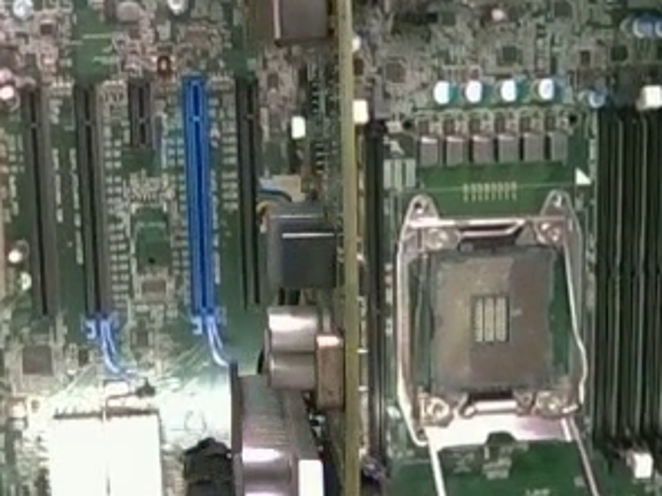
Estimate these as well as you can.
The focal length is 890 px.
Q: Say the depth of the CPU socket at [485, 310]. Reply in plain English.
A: Around 37 cm.
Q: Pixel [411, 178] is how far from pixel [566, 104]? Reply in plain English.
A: It comes to 7 cm.
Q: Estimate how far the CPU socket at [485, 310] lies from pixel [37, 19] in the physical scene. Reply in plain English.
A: Straight line: 21 cm.
